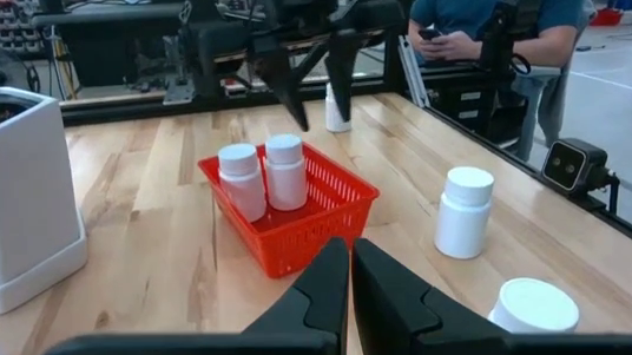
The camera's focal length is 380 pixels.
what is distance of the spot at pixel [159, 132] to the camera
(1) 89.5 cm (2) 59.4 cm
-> 2
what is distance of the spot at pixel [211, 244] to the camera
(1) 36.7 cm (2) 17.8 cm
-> 1
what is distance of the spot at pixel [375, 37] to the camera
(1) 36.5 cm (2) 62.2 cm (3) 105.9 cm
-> 1
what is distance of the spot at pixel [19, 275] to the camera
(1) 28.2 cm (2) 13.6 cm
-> 1
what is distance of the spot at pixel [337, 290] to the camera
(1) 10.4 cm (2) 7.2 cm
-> 2
